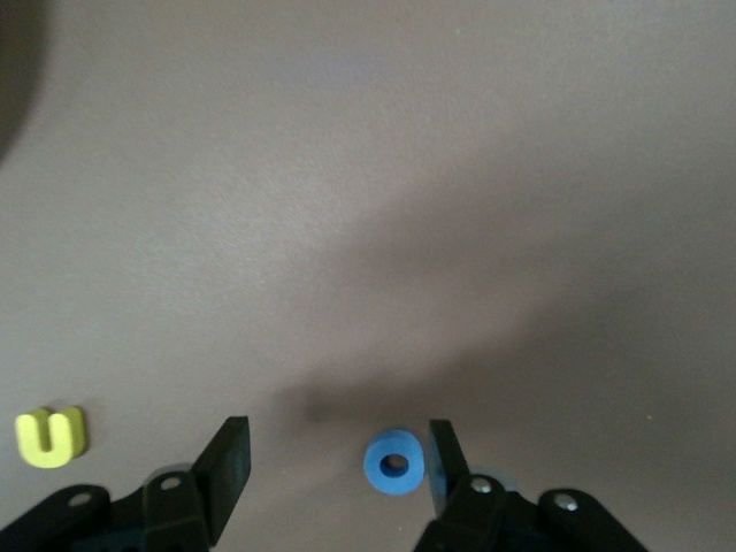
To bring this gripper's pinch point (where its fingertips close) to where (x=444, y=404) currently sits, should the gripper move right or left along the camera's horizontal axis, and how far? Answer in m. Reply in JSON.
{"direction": "right", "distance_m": 0.041}

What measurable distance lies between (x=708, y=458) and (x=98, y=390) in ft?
0.845

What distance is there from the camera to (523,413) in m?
0.182

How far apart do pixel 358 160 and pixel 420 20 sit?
0.058m

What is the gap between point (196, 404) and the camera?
0.626 ft

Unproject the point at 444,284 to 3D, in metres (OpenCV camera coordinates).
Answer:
(0.029, 0.003, 0.179)

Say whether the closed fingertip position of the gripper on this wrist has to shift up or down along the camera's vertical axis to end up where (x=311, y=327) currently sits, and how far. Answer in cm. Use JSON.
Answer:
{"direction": "up", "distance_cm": 3.9}

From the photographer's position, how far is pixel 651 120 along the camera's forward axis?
0.167m

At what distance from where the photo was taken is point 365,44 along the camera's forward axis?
6.74 inches

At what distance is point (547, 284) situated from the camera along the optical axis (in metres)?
0.176

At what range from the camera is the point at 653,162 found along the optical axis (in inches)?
6.63

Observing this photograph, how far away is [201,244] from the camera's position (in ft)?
0.602

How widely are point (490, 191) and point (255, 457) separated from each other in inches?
5.84

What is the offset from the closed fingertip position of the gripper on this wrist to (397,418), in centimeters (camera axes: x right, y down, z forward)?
(2.2, -0.1, 2.2)

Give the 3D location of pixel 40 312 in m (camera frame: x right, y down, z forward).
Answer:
(-0.143, 0.015, 0.191)

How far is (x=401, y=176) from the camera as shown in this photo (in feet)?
0.575

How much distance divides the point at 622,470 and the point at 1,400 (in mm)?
270

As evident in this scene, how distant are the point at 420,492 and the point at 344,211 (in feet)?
0.402

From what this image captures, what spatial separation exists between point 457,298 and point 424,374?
1.34 inches

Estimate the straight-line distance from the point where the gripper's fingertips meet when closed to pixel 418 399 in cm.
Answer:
3.8

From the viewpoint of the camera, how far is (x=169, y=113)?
0.587ft

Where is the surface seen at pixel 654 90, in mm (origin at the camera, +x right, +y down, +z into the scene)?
(107, -71, 166)
